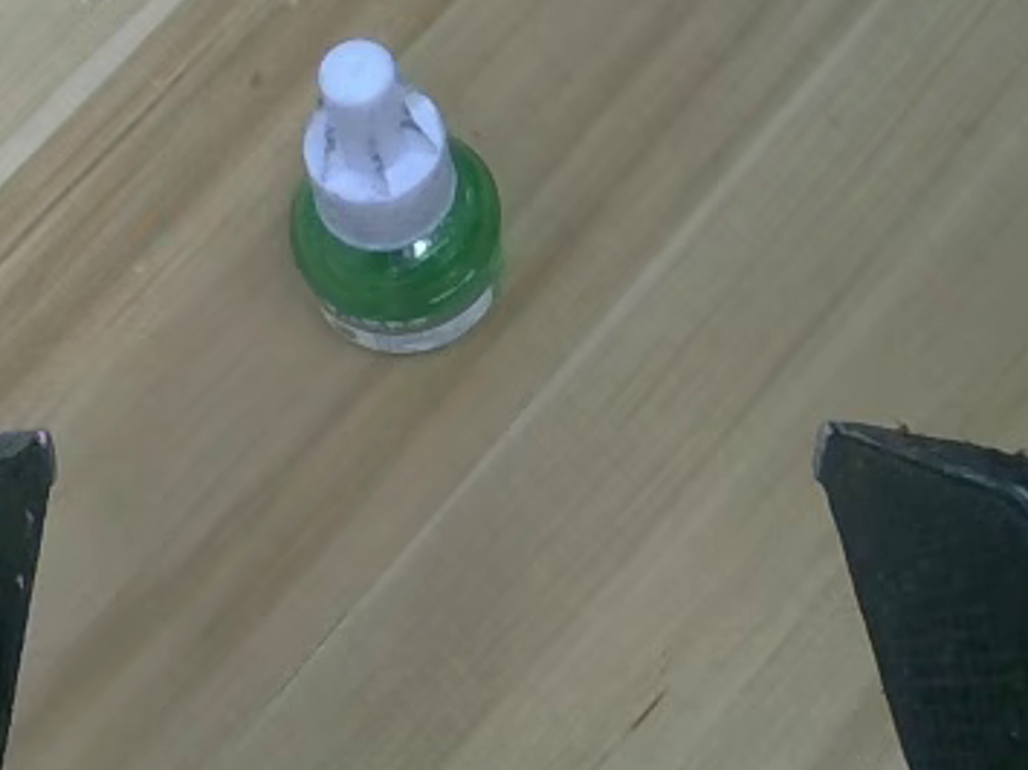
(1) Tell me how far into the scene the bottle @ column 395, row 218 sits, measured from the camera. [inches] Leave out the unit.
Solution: 9.4
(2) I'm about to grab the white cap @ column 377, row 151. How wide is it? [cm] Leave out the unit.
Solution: 2.9
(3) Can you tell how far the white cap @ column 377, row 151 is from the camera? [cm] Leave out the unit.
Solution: 22.1
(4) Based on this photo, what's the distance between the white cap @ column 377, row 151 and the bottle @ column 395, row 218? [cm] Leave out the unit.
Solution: 2.2
